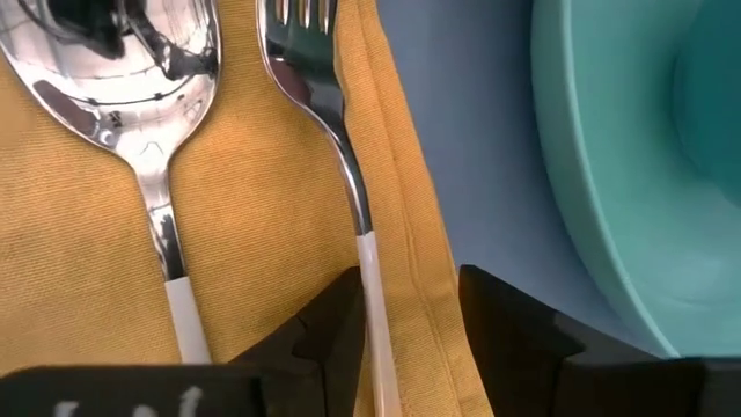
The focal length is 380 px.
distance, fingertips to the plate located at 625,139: 0.092 m.
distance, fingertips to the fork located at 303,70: 0.064 m.
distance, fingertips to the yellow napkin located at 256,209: 0.047 m.
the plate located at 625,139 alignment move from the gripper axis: Right 0.077 m / up 0.035 m.
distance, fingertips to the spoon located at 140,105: 0.081 m.
